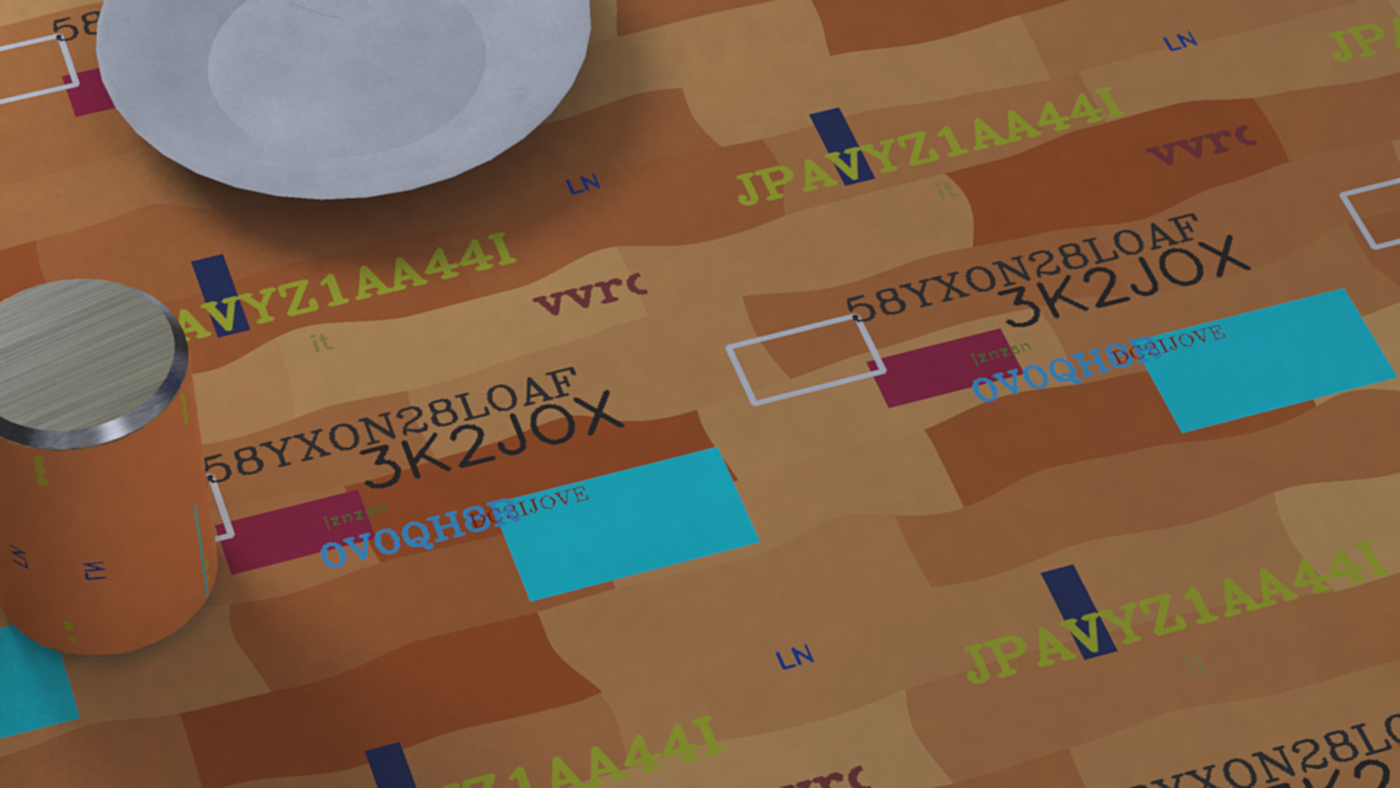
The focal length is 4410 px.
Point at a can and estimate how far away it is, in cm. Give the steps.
Pixel: (100, 470)
Opposite edges: (108, 655), (109, 281)
Span in the image = sqrt((109 - 108)**2 + (655 - 281)**2) = 374 px
True span ~ 12.6 cm
Depth = focal length * true span / span in the image = 4410 * 12.6 / 374 = 148.6 cm
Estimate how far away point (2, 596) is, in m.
1.45
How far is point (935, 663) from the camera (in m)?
1.45
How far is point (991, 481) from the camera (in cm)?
150.1
